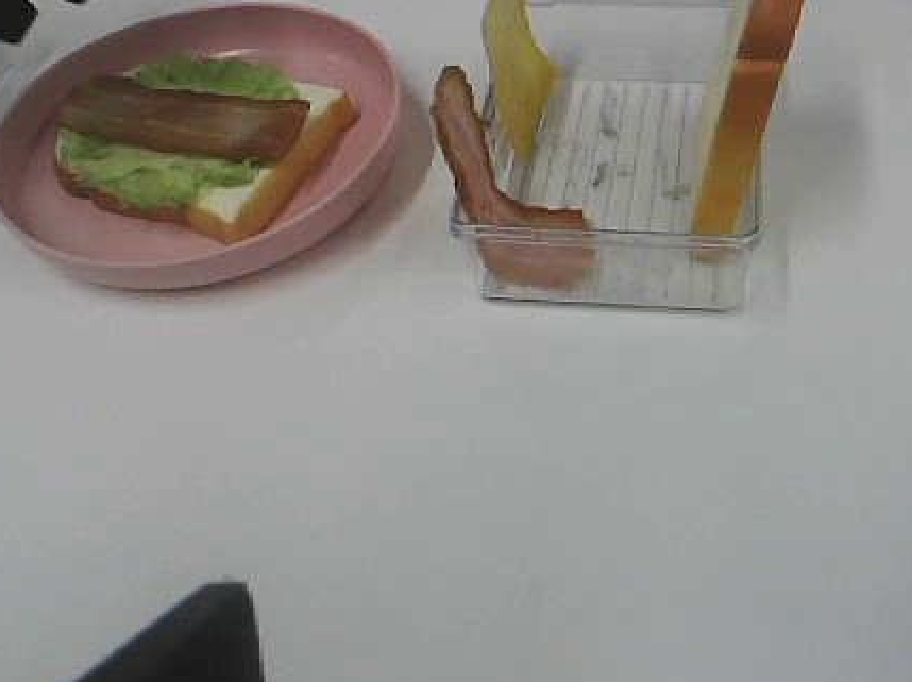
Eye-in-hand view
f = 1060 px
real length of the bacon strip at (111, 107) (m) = 0.13
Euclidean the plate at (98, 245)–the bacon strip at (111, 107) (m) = 0.08
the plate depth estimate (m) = 0.51
